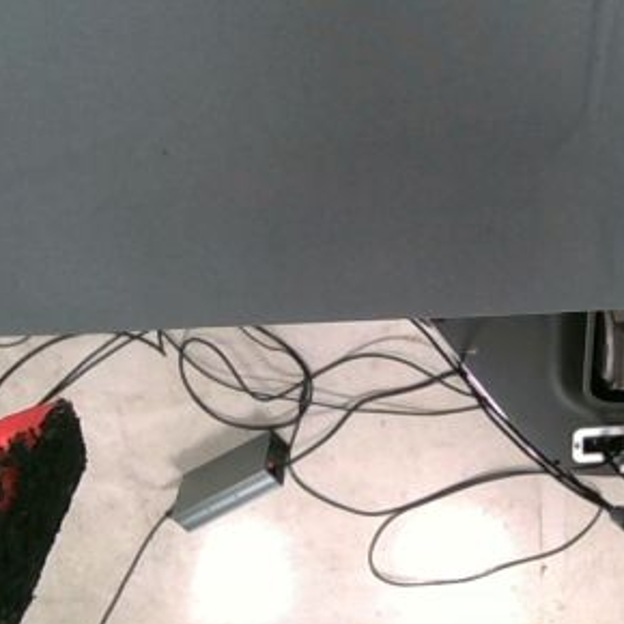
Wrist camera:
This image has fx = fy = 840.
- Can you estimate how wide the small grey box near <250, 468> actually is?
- 0.3 ft
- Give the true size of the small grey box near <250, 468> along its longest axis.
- 0.7 ft
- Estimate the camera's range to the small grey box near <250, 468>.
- 4.5 ft
